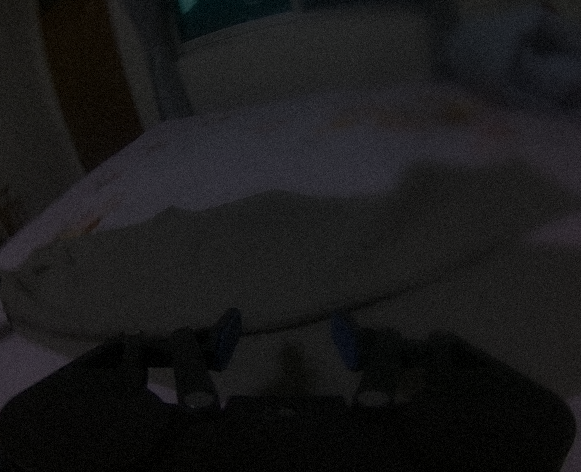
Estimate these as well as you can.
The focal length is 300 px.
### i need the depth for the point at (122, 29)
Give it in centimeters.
Close to 142 centimeters.

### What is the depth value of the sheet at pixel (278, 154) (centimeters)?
56 centimeters.

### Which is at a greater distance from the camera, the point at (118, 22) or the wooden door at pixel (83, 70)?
The wooden door at pixel (83, 70), by depth.

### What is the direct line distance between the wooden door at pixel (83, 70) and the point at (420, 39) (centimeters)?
Best guess: 234 centimeters.

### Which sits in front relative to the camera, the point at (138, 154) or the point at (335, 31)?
The point at (138, 154) is nearer the lens.

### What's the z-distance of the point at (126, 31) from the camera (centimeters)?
143 centimeters from the camera.

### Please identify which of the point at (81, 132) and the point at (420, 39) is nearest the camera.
That would be the point at (420, 39).

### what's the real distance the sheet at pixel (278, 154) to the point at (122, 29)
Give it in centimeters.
About 189 centimeters apart.

